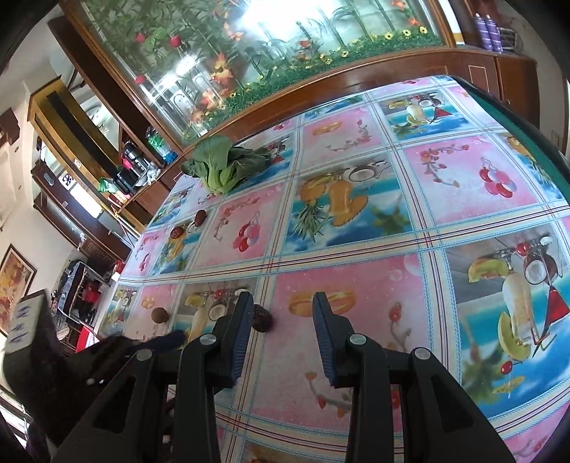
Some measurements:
<question>What's the camera's distance to the surface at 366,350 (mm)?</question>
<answer>69</answer>
<question>The surface at 249,269 is how far from the surface at 143,318 (mm)?</question>
<answer>215</answer>
<question>the camera and the surface at 143,318 less than 500 millimeters apart? (yes/no)</question>
<answer>Yes.</answer>
<question>Let me know the depth of the surface at 414,136. Report lengths in mm.</question>
<answer>222</answer>
